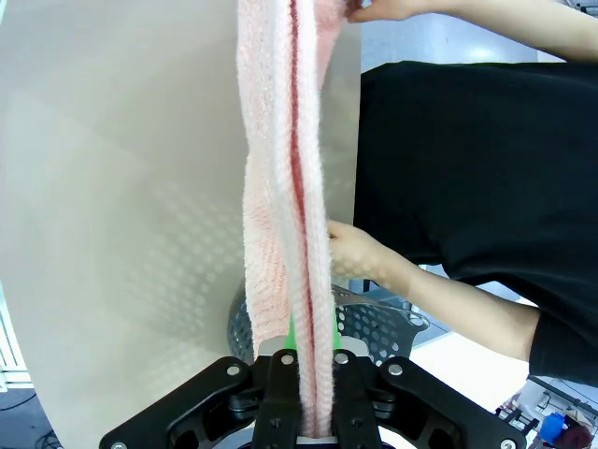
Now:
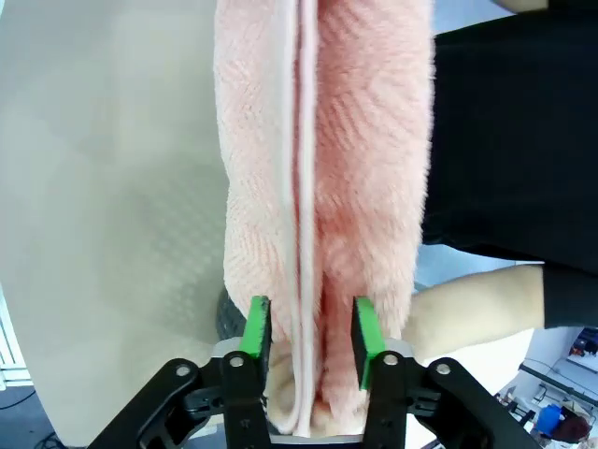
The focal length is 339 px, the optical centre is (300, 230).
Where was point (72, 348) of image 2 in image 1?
[75, 355]
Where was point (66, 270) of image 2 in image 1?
[70, 276]
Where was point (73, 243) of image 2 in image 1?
[77, 248]
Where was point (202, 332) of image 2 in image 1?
[211, 342]
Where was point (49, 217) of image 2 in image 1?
[52, 220]
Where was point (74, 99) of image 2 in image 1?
[80, 95]
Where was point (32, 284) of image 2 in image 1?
[34, 289]
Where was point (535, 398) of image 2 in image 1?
[539, 406]
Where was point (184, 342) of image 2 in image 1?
[192, 352]
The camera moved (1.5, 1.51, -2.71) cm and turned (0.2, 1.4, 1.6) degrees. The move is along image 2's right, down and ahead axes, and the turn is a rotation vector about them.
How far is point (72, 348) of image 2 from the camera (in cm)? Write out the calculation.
Same point in image 1: (75, 355)
Lens distortion: too large to triangulate
Depth ≈ 44.5 cm
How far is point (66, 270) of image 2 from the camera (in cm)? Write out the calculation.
Same point in image 1: (70, 276)
Lens distortion: too large to triangulate
Depth ≈ 42.6 cm
